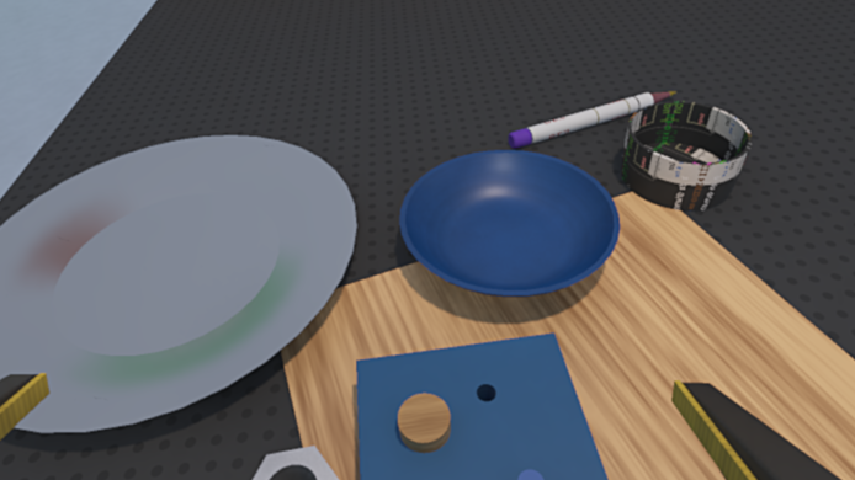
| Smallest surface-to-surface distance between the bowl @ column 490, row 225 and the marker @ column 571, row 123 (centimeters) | 3.9 |
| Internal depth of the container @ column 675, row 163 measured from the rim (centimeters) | 3.0 |
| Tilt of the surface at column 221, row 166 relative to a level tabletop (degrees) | 17 |
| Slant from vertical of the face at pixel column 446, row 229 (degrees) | 69 |
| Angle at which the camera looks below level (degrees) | 44 |
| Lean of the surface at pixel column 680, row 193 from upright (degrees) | 3 |
